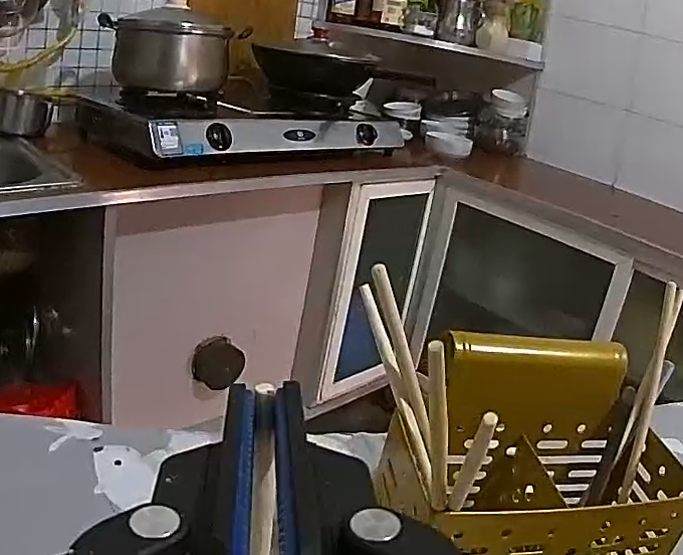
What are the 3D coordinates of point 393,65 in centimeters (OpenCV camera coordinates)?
(18.9, -72.0, 204.5)

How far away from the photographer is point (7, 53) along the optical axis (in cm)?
116.7

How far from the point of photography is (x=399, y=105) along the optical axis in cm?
200.6

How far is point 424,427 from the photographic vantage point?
0.921 ft

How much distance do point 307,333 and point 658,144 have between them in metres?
1.188

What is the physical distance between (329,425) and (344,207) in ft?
1.989

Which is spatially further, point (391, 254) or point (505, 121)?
point (505, 121)

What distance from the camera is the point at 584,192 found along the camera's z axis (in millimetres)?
1619

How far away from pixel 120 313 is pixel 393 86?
138.2 centimetres

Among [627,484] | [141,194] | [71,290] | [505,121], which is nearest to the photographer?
[627,484]

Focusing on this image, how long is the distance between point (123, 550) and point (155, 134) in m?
1.032

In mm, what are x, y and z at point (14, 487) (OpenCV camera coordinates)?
(-198, 133, 330)

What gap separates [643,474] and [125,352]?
0.986 meters

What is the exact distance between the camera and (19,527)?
0.995 ft

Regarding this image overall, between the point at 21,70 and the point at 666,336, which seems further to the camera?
the point at 21,70

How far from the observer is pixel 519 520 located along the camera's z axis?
9.13 inches

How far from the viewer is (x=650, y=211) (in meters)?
1.575

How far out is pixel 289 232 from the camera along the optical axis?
4.405ft

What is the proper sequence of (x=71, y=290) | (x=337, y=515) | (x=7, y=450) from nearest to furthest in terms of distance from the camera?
(x=337, y=515) < (x=7, y=450) < (x=71, y=290)

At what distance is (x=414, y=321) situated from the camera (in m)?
1.705

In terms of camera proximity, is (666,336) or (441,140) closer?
(666,336)

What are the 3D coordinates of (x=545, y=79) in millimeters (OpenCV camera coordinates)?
(685, -634, 1895)

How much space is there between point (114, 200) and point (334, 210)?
1.885 feet
